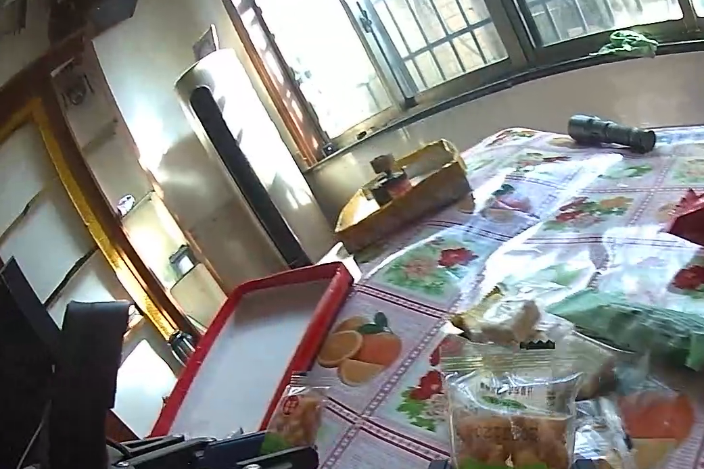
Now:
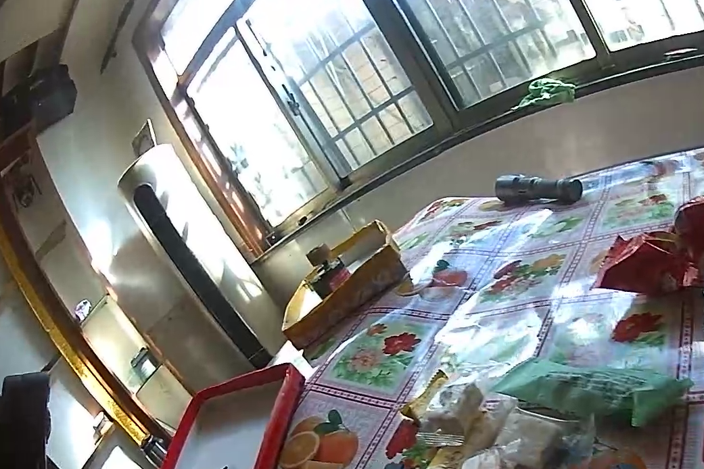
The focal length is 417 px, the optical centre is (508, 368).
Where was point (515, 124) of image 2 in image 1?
[591, 70]
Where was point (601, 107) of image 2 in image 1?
[681, 69]
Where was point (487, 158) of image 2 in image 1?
[556, 99]
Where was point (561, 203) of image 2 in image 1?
[633, 150]
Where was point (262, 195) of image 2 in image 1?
[322, 107]
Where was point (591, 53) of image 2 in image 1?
[678, 14]
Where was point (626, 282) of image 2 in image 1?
[695, 232]
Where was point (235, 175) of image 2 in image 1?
[297, 84]
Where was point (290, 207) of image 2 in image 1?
[350, 120]
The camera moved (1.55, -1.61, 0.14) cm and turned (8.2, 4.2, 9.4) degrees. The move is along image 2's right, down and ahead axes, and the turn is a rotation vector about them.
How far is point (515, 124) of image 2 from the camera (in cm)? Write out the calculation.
In image 1: (591, 70)
Lens distortion: too large to triangulate
Depth ~ 116.7 cm
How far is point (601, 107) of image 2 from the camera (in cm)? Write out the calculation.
In image 1: (681, 69)
Lens distortion: too large to triangulate
Depth ~ 104.6 cm
